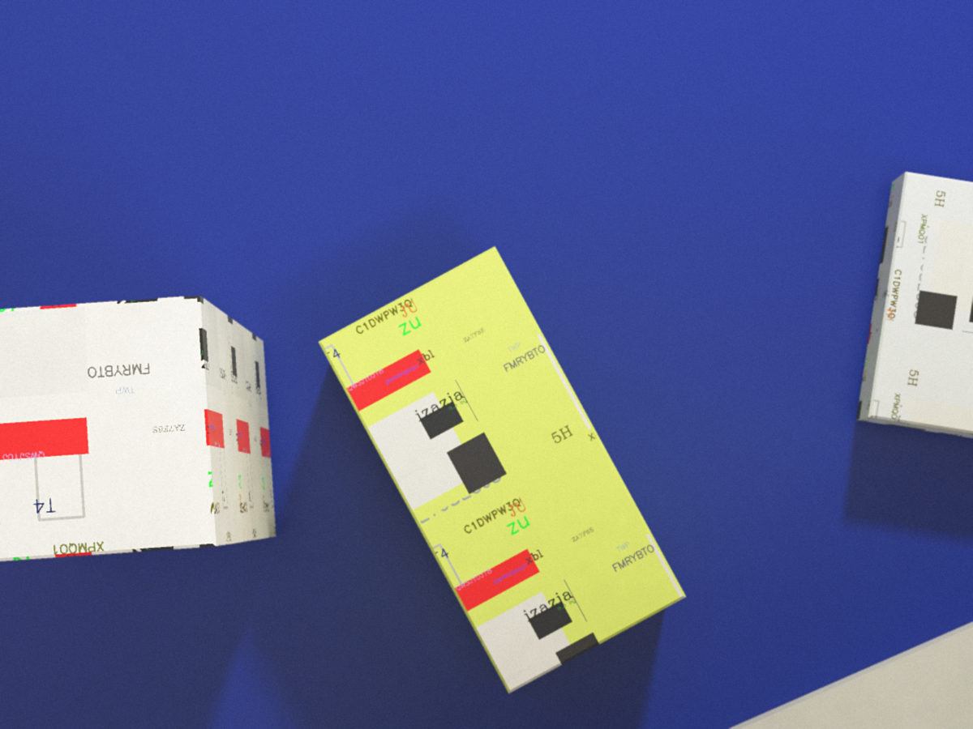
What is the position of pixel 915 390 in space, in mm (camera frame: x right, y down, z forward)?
(140, 8, 881)

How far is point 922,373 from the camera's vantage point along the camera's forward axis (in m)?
0.881

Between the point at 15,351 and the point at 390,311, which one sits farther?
the point at 390,311

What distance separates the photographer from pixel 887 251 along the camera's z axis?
898 millimetres

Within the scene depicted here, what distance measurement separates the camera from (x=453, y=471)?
832 millimetres

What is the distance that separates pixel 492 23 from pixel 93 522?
0.931 ft

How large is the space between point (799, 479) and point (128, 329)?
0.943 ft

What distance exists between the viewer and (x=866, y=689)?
89.2 centimetres

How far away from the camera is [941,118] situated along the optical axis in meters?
0.916

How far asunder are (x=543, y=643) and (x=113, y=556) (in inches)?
6.50

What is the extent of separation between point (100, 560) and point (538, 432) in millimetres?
171

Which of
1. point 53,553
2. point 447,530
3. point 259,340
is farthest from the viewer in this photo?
point 259,340

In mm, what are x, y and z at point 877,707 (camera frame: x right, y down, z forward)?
(130, 114, 892)

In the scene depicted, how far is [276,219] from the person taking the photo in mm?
914

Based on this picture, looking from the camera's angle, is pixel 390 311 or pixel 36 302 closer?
pixel 390 311

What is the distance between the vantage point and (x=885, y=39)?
91.7 cm

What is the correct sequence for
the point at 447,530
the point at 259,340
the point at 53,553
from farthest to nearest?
the point at 259,340
the point at 447,530
the point at 53,553

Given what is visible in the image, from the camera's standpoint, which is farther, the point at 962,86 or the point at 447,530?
the point at 962,86

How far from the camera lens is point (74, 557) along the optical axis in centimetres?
90.8

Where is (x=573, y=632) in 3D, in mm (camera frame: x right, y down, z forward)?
(27, 83, 830)

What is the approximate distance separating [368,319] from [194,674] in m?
0.151

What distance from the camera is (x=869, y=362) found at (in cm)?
89.9

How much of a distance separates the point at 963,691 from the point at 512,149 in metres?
0.236
